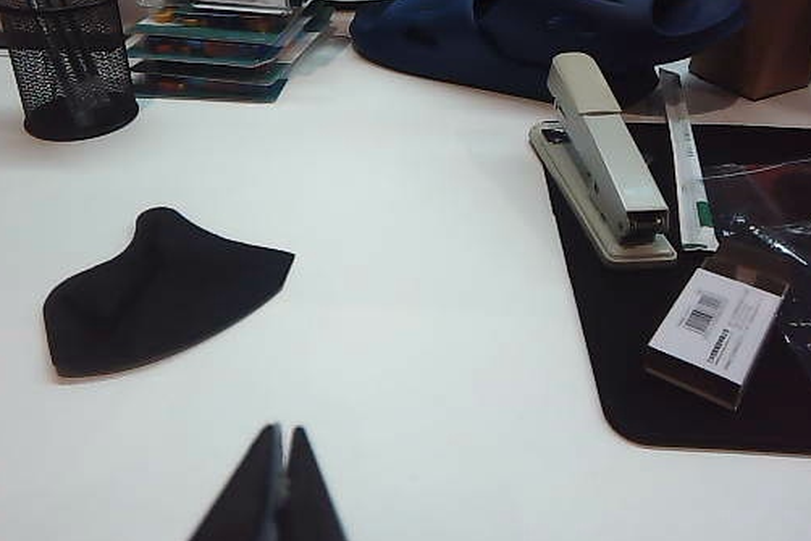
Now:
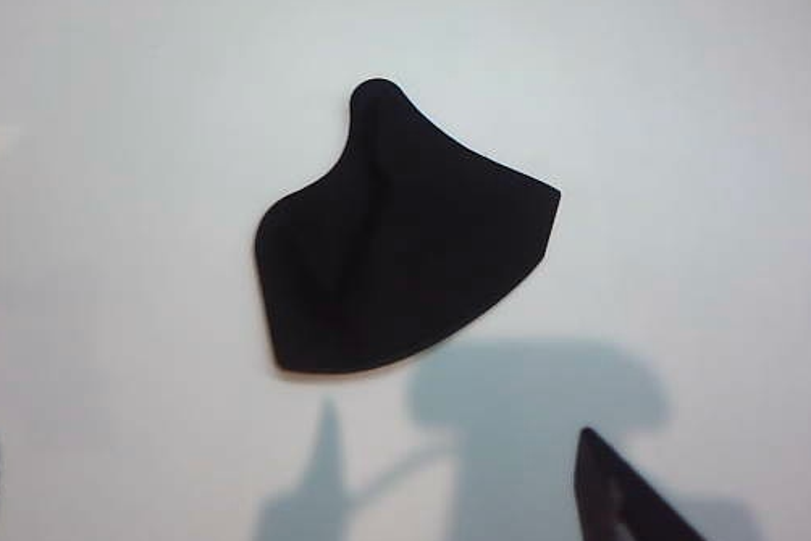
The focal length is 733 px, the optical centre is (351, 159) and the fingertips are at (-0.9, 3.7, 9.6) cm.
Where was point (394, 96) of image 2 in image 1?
[171, 214]
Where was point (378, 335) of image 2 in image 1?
[142, 341]
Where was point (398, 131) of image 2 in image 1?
[173, 231]
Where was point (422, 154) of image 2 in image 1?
[192, 241]
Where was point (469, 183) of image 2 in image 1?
[228, 255]
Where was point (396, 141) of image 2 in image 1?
[171, 236]
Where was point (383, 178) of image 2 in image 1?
[159, 255]
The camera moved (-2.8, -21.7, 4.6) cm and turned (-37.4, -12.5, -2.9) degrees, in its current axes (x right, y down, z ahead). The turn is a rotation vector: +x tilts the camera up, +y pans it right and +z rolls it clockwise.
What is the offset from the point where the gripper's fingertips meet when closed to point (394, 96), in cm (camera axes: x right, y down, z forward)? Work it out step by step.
In image 1: (171, 214)
Lens distortion: small
Without the rotation = (171, 214) rotated by (37.4, 12.5, 2.9) degrees = (333, -321)
Disparity in y = -321 - 96 = -417 px
Pixels from centre = -321 - 159 = -480 px
Depth = (focal length * move down - pixels from centre * move ahead) / disparity = (733 * (-21.7) - (-480) * 4.6) / (-417) = (-15906.1 - (-2208)) / (-417) = -13698.1 / (-417) = 32.8 cm
Right of the camera = (x - centre x) * depth / focal length = (394 - 351) * 32.8 / 733 = 1.9 cm
Down from the camera = (y - centre y) * depth / focal length = (96 - 159) * 32.8 / 733 = -2.8 cm
From the fingertips = (right, down, depth) - fingertips = (1.9, -2.8, 32.8) - (-0.9, 3.7, 9.6) = (2.8, -6.5, 23.2) cm
Would closing now pinch that exact spot? no
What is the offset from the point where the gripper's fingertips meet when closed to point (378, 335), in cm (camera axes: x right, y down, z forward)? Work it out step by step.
In image 1: (142, 341)
Lens distortion: small
Without the rotation = (142, 341) rotated by (37.4, 12.5, 2.9) degrees = (309, -166)
Disparity in y = -166 - 335 = -501 px
Pixels from centre = -166 - 159 = -325 px
Depth = (focal length * move down - pixels from centre * move ahead) / disparity = (733 * (-21.7) - (-325) * 4.6) / (-501) = (-15906.1 - (-1495)) / (-501) = -14411.1 / (-501) = 28.8 cm
Right of the camera = (x - centre x) * depth / focal length = (378 - 351) * 28.8 / 733 = 1.1 cm
Down from the camera = (y - centre y) * depth / focal length = (335 - 159) * 28.8 / 733 = 6.9 cm
From the fingertips = (right, down, depth) - fingertips = (1.1, 6.9, 28.8) - (-0.9, 3.7, 9.6) = (2.0, 3.2, 19.2) cm
Would closing now pinch that exact spot? no
